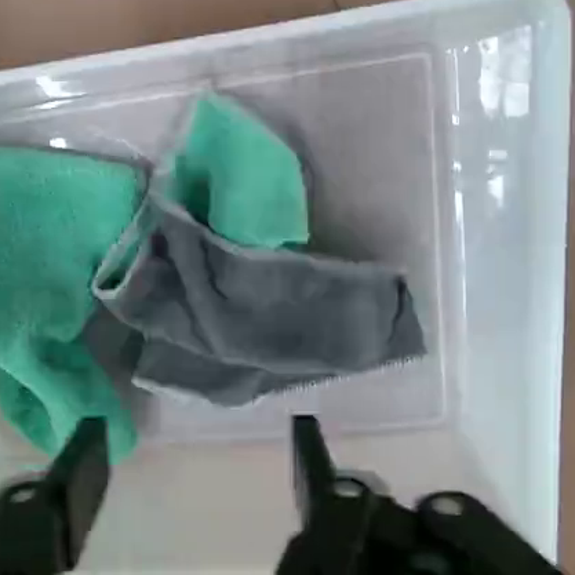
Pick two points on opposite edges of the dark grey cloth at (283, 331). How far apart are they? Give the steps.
Physical size ~ 14.9 cm
Opposite edges: (98, 274), (386, 363)
Size in pixels = sqrt((386 - 98)**2 + (363 - 274)**2) = 301 px
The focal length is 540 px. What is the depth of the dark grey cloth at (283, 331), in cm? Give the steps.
Depth = focal length * physical size / size in pixels = 540 * 14.9 / 301 = 26.7 cm
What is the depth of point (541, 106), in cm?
17.4
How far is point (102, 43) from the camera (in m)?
0.27
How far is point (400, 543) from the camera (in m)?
0.10
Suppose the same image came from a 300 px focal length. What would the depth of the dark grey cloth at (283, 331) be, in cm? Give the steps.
Depth = focal length * physical size / size in pixels = 300 * 14.9 / 301 = 14.9 cm
